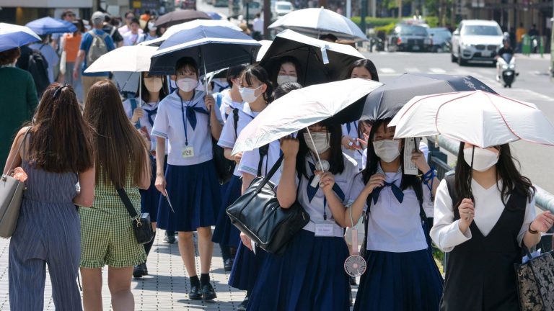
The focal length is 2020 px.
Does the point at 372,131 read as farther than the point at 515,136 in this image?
Yes

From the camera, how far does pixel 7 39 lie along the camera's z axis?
56.0 feet

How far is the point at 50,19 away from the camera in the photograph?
4222 centimetres

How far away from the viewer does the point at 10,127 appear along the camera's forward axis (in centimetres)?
1831

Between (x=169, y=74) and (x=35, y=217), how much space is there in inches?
229

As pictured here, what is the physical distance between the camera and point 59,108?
11070 mm

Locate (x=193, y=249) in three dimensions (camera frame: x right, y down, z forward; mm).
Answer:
(-664, 751, 16109)

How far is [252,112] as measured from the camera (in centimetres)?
1487

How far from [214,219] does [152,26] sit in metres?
21.4

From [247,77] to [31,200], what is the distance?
11.8 feet

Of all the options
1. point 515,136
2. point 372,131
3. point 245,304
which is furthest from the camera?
point 245,304

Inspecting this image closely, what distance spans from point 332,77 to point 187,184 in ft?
5.47

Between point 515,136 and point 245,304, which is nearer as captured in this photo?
point 515,136

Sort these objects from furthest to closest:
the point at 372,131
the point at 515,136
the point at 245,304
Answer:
the point at 245,304 → the point at 372,131 → the point at 515,136

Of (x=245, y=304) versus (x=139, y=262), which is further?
(x=245, y=304)

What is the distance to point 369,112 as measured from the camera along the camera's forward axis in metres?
10.7

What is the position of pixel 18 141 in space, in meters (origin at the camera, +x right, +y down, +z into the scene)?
(-1.44, -0.08, 11.21)

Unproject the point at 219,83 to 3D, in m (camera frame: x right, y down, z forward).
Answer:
(-0.64, -0.81, 22.61)

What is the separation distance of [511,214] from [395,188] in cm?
139

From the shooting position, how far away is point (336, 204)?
1084cm

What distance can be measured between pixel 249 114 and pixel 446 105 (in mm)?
5528

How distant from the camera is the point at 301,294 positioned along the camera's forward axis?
11.0m

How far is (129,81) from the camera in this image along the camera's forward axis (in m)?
20.0
